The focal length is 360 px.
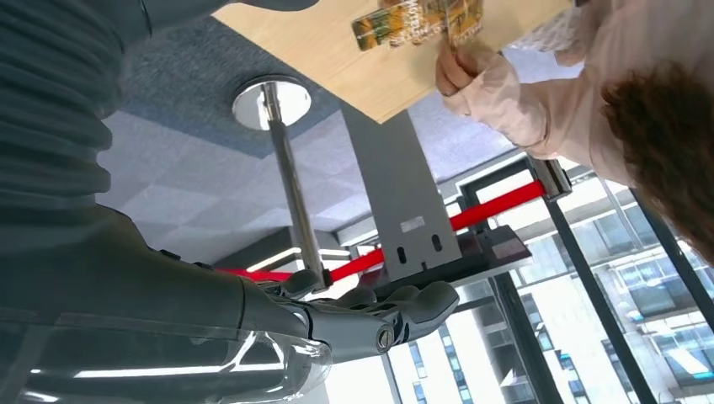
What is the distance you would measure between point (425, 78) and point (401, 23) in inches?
5.39

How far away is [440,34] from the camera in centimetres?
49.8

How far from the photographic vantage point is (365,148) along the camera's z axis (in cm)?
115.9

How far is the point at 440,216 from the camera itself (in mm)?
1012

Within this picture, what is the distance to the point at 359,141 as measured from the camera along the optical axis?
46.29 inches

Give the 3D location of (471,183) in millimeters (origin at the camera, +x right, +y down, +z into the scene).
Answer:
(1169, -243, 3680)

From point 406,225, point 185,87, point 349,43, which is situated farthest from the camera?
point 185,87

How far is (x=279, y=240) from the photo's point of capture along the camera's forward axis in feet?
10.862

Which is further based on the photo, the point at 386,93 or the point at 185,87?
the point at 185,87

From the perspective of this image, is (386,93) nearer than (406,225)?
Yes

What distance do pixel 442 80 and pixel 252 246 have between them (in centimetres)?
314.9

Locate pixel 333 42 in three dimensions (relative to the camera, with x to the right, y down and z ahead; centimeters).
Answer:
(-2.9, -20.8, 45.6)

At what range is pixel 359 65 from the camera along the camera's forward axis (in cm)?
50.8

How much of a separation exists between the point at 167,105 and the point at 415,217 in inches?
47.13

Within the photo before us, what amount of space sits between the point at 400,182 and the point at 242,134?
112.3 cm

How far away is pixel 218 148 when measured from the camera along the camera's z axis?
1937mm

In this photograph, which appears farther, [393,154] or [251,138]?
[251,138]

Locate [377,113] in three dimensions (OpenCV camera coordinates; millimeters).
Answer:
(38, -164, 633)

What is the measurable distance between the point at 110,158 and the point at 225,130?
560 mm

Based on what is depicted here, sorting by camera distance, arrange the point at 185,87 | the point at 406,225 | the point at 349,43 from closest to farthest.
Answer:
the point at 349,43, the point at 406,225, the point at 185,87

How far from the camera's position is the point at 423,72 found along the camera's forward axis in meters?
0.563

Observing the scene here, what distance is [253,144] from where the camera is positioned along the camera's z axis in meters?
2.000

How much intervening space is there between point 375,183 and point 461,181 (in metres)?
2.715
